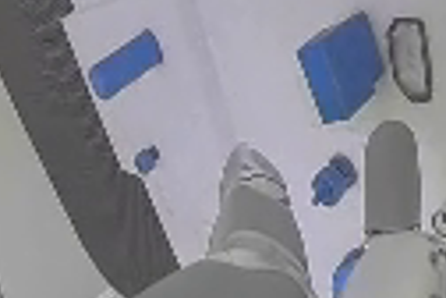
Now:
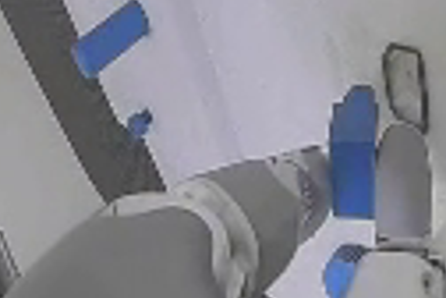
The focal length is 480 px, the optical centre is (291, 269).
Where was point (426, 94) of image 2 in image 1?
[428, 61]
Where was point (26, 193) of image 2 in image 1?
[21, 274]
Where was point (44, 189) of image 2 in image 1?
[38, 271]
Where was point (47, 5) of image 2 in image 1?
[53, 62]
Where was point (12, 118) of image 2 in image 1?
[7, 200]
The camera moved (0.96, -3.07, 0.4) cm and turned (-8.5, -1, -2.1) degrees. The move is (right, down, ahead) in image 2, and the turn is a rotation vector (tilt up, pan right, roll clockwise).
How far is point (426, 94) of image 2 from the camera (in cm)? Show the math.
In image 1: (428, 61)
Lens distortion: too large to triangulate
Estimated depth ≈ 12.4 cm
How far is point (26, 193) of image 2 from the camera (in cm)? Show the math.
In image 1: (21, 274)
Lens distortion: too large to triangulate
Estimated depth ≈ 144.9 cm
